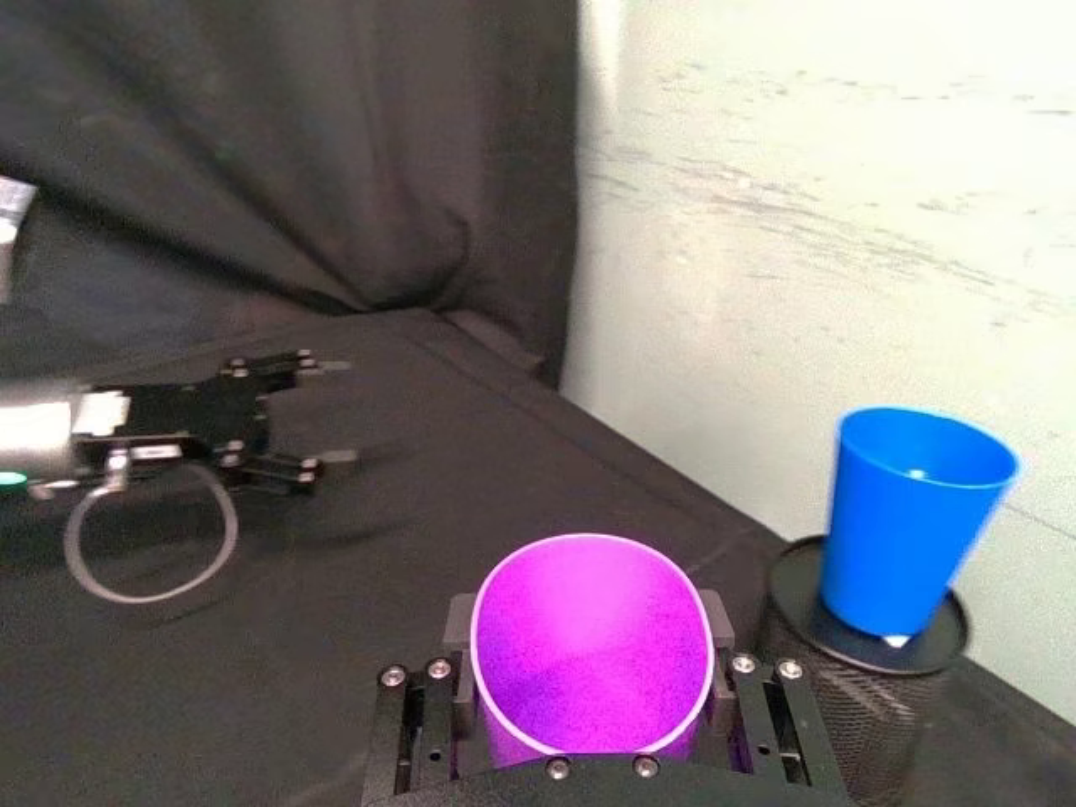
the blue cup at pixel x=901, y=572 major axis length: 9.2 centimeters
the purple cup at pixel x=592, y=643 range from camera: 16.9 centimeters
